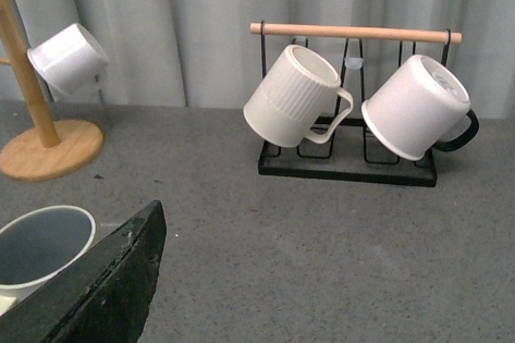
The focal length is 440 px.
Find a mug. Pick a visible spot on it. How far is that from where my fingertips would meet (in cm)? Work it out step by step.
Where the fingertips would meet: at (333, 212), depth: about 10.0 cm
Mug: at (282, 110), depth: about 48.7 cm
Forward = object depth - fingertip depth = 48.7 - 10.0 = 38.7 cm
Right of the fingertips: about -2.6 cm
Down from the fingertips: about -2.8 cm
Straight-line distance = sqrt(forward^2 + right^2 + down^2) = sqrt(38.7^2 + (-2.6)^2 + (-2.8)^2) = 38.9 cm
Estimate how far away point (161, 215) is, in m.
0.098
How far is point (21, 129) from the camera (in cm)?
64.9
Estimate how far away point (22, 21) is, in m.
0.631
